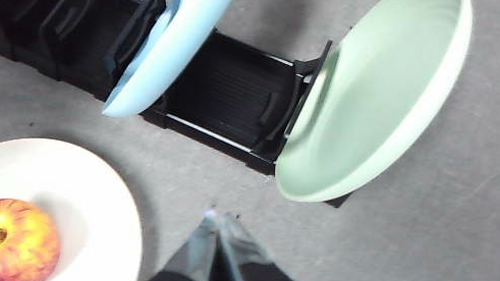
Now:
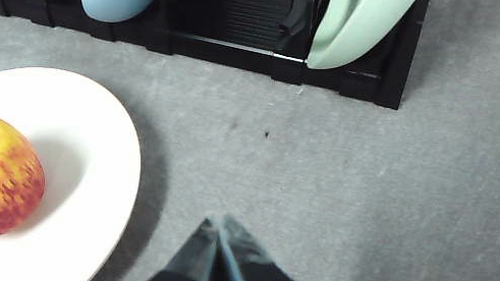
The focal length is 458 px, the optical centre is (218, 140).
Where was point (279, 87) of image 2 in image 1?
[251, 174]
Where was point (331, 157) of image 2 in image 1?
[284, 243]
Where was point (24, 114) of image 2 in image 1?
[38, 175]
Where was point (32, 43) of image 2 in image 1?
[40, 95]
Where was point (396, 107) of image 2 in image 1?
[337, 206]
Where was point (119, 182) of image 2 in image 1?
[122, 255]
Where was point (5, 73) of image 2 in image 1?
[23, 140]
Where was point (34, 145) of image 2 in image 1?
[46, 203]
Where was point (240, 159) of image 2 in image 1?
hidden
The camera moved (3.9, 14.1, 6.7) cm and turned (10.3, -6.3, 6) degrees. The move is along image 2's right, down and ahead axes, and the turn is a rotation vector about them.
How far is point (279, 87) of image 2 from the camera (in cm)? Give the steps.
Match in image 1: (251, 174)
Lens distortion: small
Corrected for the turn = (251, 174) rotated by (-10.3, 6.3, -6) degrees = (312, 253)
Shift in y = 253 - 87 = 166 px
Pixels from centre = 253 - 140 = 113 px
Depth = (focal length * move down - pixels from centre * move ahead) / shift = (458 * 14.1 - 113 * 6.7) / 166 = (6457.8 - 757.1) / 166 = 5700.7 / 166 = 34.3 cm
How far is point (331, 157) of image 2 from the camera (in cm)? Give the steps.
Match in image 1: (284, 243)
Lens distortion: small
Corrected for the turn = (284, 243) rotated by (-10.3, 6.3, -6) degrees = (358, 327)
Shift in y = 327 - 157 = 170 px
Pixels from centre = 327 - 140 = 187 px
Depth = (focal length * move down - pixels from centre * move ahead) / shift = (458 * 14.1 - 187 * 6.7) / 170 = (6457.8 - 1252.9) / 170 = 5204.9 / 170 = 30.6 cm
